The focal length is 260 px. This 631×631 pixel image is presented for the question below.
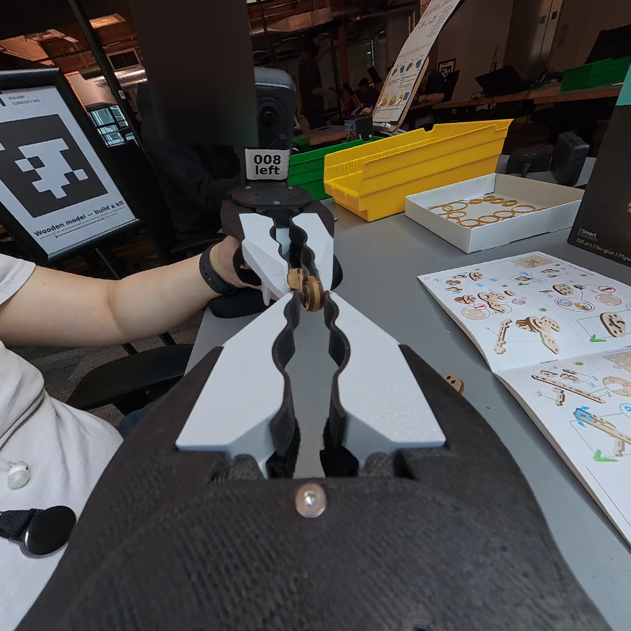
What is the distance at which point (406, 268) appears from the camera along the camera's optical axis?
13.63 inches

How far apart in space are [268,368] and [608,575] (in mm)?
174

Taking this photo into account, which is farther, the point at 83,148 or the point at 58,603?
the point at 83,148

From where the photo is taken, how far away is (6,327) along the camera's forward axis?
307 mm

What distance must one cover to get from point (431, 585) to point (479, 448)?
0.105 feet

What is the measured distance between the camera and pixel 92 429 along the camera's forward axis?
0.299m

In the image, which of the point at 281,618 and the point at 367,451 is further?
the point at 367,451

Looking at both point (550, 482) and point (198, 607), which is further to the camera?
point (550, 482)

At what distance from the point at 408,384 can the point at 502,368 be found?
0.170 metres

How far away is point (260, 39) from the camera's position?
4875 mm

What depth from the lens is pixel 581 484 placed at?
141 millimetres

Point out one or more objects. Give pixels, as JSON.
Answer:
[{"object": "tray", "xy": [491, 218]}]

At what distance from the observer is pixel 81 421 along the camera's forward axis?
0.304 metres

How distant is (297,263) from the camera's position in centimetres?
23.9

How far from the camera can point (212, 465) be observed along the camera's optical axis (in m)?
0.060

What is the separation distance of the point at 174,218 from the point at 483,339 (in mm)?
1231

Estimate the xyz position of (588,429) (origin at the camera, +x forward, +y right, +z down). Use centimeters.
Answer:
(15.4, 15.9, 6.6)

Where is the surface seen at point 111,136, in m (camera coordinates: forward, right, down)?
(4.667, -3.595, -3.149)
